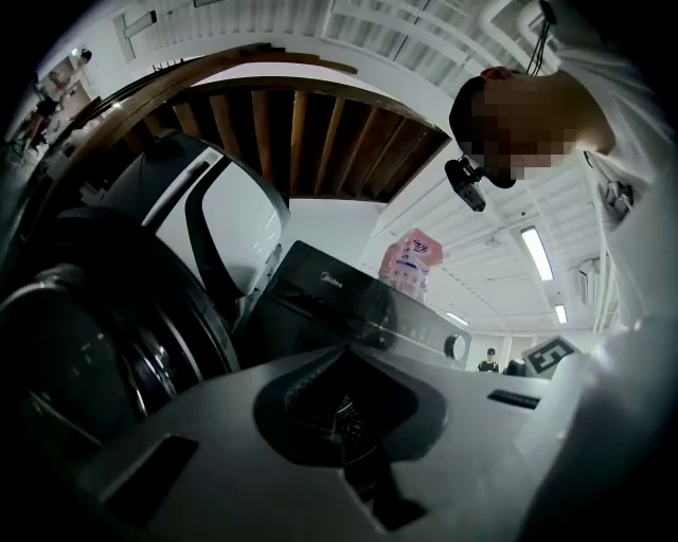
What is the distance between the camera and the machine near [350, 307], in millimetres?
300 mm

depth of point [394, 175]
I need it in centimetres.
173.0 cm

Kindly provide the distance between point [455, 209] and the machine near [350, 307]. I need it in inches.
89.5 in

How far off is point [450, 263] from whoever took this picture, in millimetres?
2765 mm

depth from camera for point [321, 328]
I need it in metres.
0.280 m

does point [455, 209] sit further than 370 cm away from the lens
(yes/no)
No

